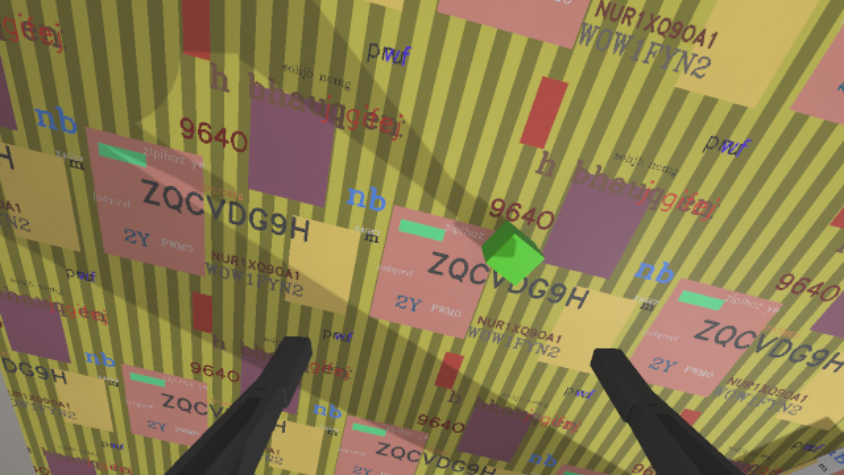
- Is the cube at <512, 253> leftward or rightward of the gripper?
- Right
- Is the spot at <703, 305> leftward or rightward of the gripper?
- Right
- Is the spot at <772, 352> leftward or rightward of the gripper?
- Right
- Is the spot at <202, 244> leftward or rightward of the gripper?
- Left
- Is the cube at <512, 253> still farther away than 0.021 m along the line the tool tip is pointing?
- Yes
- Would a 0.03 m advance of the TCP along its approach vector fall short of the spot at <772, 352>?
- Yes
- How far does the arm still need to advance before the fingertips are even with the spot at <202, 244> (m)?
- 0.064 m
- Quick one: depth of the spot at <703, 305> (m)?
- 0.170 m
